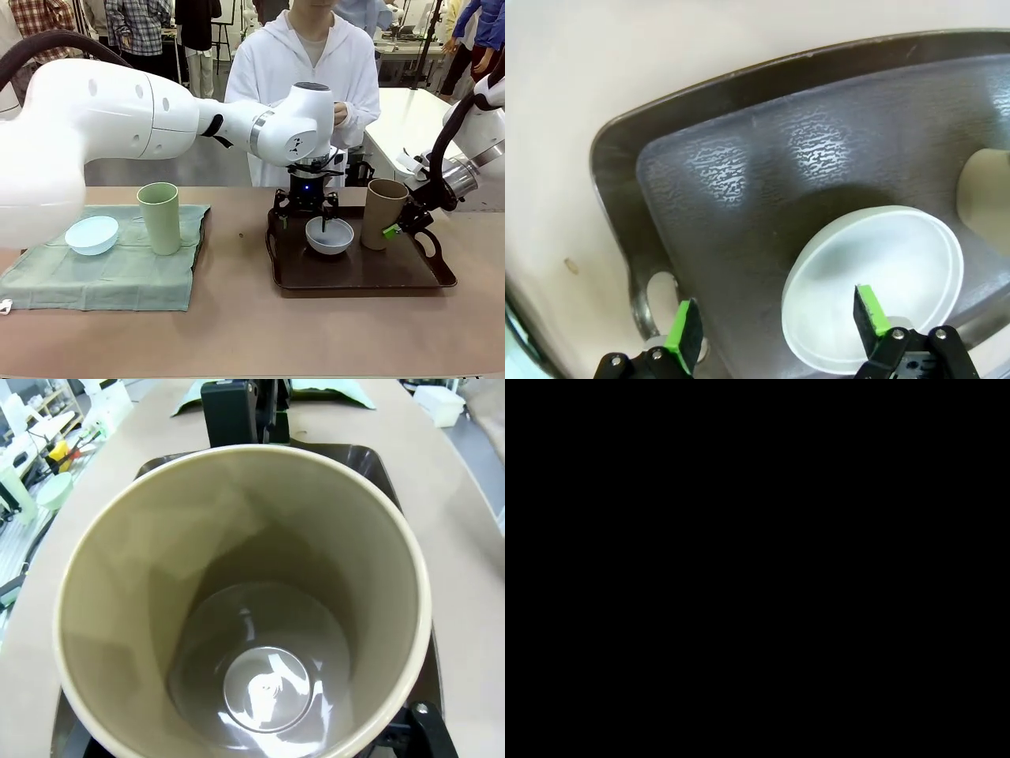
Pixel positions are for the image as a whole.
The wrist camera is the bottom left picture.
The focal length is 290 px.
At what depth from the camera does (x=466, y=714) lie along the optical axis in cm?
15.7

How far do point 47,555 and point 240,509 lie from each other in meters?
0.319

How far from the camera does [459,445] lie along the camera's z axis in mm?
1748

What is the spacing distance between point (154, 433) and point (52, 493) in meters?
0.355

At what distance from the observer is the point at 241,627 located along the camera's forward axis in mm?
163

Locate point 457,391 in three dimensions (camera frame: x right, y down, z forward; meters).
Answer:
(2.101, -1.925, 2.000)

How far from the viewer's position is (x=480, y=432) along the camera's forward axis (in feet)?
6.149

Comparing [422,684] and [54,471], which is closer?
[422,684]

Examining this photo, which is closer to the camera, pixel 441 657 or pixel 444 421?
pixel 441 657

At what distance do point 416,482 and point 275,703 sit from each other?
292 mm

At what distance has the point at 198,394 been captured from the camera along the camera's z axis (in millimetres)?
434

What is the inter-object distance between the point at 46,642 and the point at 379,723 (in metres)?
0.308

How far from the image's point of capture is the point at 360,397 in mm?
407

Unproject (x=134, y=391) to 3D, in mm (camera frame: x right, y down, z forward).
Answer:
(-1600, -2414, 2975)

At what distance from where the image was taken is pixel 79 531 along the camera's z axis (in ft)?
1.043

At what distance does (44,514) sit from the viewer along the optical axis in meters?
0.597

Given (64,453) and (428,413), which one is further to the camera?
(428,413)
